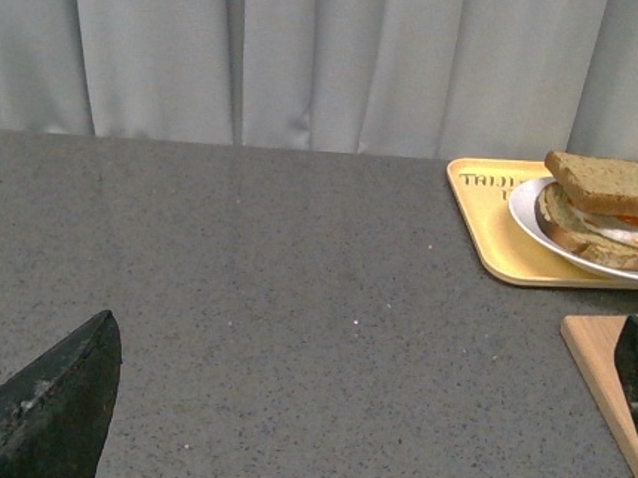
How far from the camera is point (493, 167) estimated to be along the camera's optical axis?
28.30 inches

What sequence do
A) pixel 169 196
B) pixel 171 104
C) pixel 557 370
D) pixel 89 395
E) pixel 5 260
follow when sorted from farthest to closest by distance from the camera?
pixel 171 104
pixel 169 196
pixel 5 260
pixel 557 370
pixel 89 395

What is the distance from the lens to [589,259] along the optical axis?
53.2 cm

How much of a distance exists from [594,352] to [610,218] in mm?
149

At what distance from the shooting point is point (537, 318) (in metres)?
0.50

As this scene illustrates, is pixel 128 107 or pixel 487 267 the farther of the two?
pixel 128 107

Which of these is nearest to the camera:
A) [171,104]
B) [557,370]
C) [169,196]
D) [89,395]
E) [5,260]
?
[89,395]

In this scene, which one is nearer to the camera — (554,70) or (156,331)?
(156,331)

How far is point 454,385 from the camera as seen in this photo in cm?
42.8

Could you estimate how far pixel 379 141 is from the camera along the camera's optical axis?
0.72 m

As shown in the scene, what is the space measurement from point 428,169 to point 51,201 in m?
0.43

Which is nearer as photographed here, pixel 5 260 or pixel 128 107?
pixel 5 260

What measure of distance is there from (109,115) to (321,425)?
501mm

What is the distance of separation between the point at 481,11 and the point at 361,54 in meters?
0.14

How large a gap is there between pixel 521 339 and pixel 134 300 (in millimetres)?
316

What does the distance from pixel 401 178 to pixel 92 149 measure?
14.66 inches

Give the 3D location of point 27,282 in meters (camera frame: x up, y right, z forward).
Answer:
(-0.037, -0.247, 0.496)

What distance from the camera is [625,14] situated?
0.65m

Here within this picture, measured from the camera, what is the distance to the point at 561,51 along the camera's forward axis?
0.66 metres

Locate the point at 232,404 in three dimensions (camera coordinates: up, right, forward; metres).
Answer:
(-0.112, -0.059, 0.403)

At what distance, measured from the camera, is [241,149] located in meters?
0.73

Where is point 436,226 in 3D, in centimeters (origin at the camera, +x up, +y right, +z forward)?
(1.3, 12.2, 61.5)

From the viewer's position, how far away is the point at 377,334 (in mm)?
469
